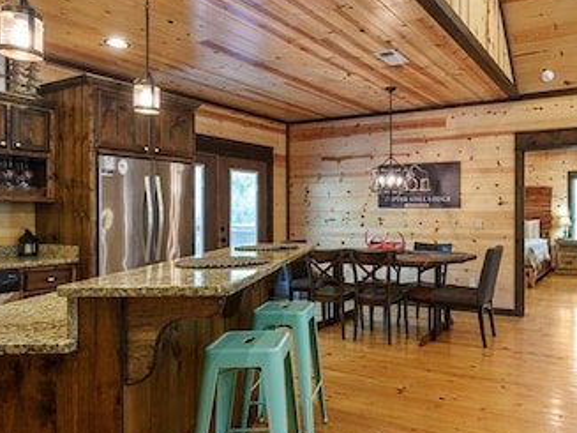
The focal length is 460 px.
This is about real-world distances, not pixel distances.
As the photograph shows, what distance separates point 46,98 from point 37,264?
1.45 meters

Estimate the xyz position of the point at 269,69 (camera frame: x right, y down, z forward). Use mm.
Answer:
(-126, -1413, 4544)

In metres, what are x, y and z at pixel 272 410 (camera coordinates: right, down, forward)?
(-0.04, 0.76, 1.86)

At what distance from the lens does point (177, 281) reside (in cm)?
162

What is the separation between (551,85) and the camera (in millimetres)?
4671

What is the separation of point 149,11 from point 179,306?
2.55 meters

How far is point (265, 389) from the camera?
6.16ft

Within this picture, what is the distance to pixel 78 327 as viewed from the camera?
1.62 metres

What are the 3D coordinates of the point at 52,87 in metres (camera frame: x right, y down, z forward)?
(-1.86, -1.08, 4.38)

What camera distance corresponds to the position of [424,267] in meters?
4.61

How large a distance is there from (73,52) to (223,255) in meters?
2.79

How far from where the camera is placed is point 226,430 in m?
2.22

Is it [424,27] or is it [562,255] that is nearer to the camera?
[424,27]

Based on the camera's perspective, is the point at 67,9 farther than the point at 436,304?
No

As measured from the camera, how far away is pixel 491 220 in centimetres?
528

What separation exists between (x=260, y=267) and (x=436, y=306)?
2.94 meters

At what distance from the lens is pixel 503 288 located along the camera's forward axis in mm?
5137

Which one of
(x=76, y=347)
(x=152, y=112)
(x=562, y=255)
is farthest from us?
(x=562, y=255)

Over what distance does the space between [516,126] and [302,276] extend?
310 cm

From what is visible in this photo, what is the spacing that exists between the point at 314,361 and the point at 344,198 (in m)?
4.17

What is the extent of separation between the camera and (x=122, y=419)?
163cm

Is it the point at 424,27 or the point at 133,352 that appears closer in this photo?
the point at 133,352

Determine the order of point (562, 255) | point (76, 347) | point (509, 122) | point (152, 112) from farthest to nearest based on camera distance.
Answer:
point (562, 255)
point (509, 122)
point (152, 112)
point (76, 347)
